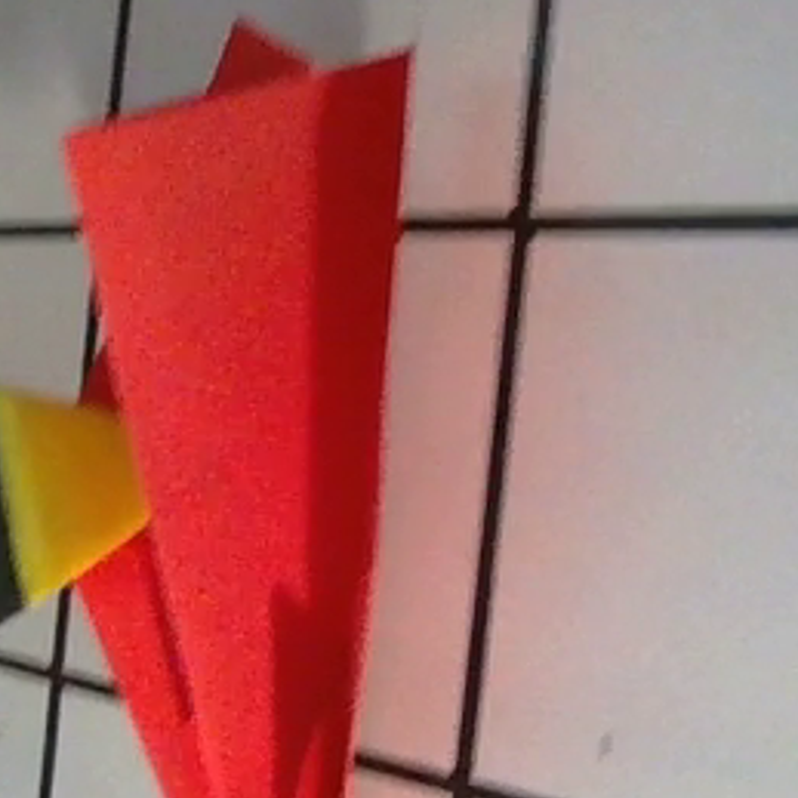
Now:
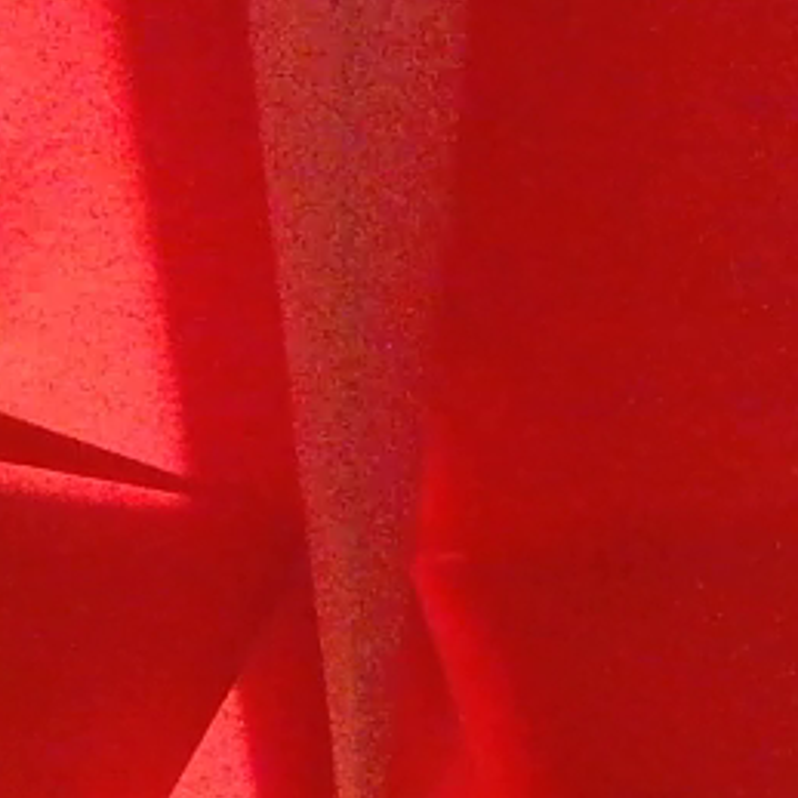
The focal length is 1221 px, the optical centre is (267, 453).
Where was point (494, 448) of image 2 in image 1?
[363, 589]
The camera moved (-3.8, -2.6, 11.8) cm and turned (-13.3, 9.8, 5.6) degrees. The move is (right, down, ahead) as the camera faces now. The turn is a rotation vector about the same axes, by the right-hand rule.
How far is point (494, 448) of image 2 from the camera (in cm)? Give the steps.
Match in image 1: (363, 589)
Lens distortion: small
Corrected for the turn = (363, 589) rotated by (13.3, -9.8, -5.6) degrees = (152, 304)
Parallax in x = 152 - 494 = -342 px
Pixels from centre = 152 - 267 = -115 px
Depth = (focal length · move right - pixels from centre · move ahead) / parallax = (1221 · (-3.8) - (-115) · 11.8) / (-342) = (-4639.8 - (-1357)) / (-342) = -3282.8 / (-342) = 9.6 cm
